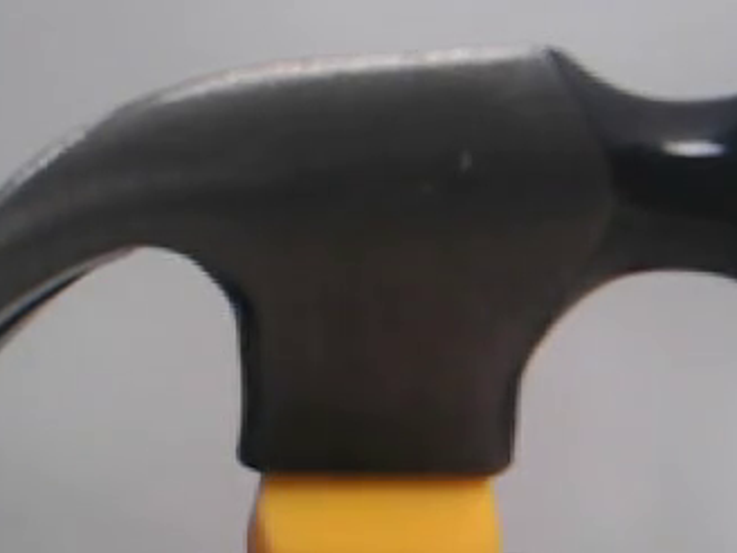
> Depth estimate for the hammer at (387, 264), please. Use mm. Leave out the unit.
95
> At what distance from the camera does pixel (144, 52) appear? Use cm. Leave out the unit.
50.2
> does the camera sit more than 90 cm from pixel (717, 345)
No.
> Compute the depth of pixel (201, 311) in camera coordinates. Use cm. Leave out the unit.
52.3
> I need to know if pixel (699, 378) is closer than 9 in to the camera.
No.
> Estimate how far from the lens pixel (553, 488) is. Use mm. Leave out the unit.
524
